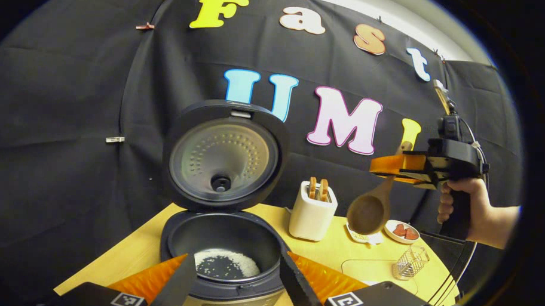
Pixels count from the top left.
The rice cooker seen at (223, 294) lies at a distance from the white chopstick holder seen at (313, 211) of about 43.4cm.
Of the white chopstick holder seen at (313, 211) and the rice cooker seen at (223, 294), the one in front from the camera's view is the rice cooker.
The scene depth at the point at (241, 94) is 82.1cm.
Relative to the camera, the point at (197, 71) sits at a depth of 80.3cm.
The point at (141, 238) and the point at (220, 104) differ in depth, and the closer of them is the point at (220, 104).
As the crow flies, the point at (141, 238) to the point at (245, 110) is 48.0cm.
